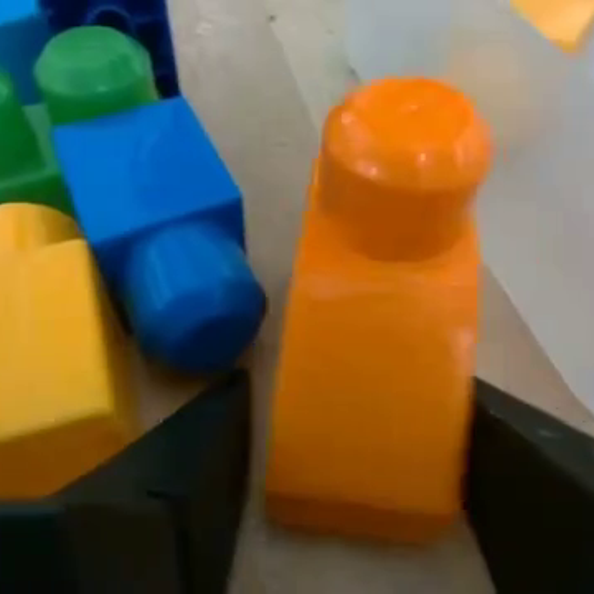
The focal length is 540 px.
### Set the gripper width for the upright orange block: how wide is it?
3.2 cm

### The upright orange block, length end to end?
8.0 cm

